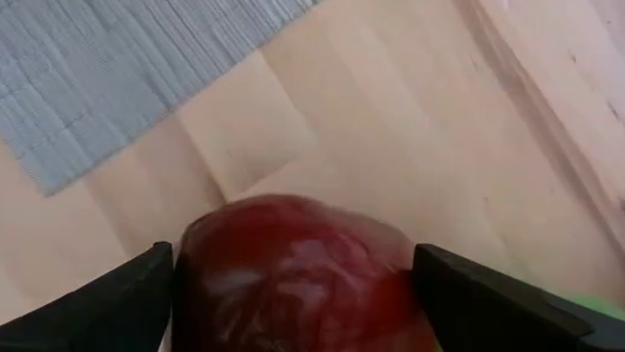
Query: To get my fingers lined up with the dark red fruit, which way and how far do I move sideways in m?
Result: Something like 0.004 m to the left.
